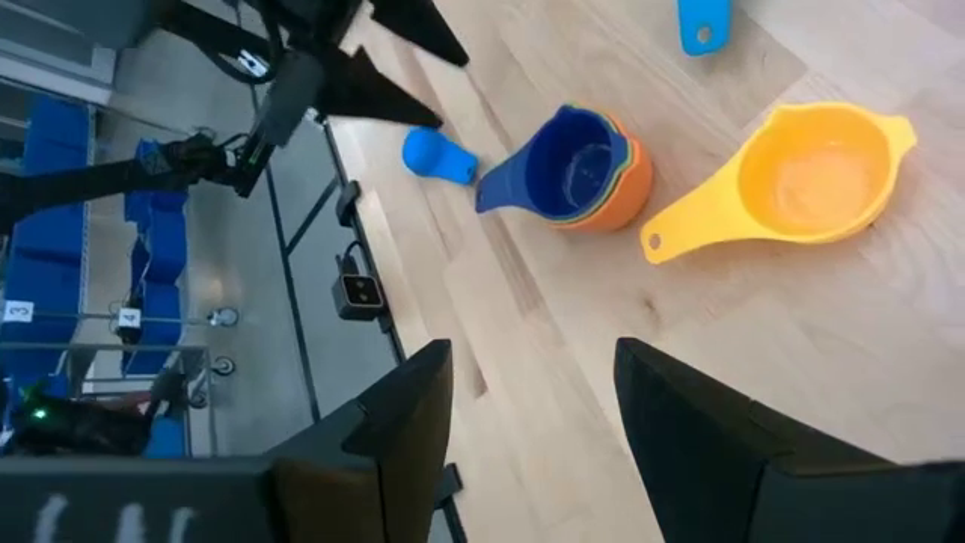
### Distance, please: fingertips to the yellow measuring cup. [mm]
Around 248 mm to the yellow measuring cup.

